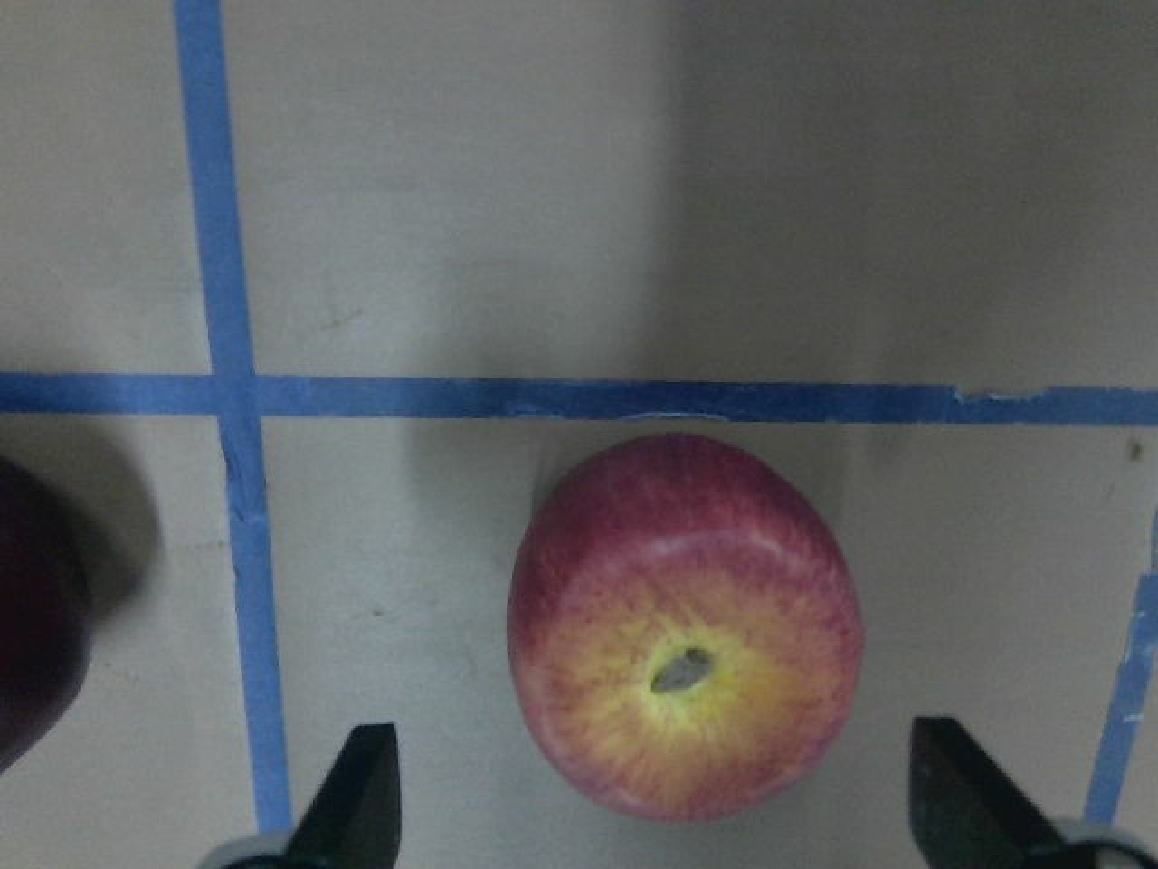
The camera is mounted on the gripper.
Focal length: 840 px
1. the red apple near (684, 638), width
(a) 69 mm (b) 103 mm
a
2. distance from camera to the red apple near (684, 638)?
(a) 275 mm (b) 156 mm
b
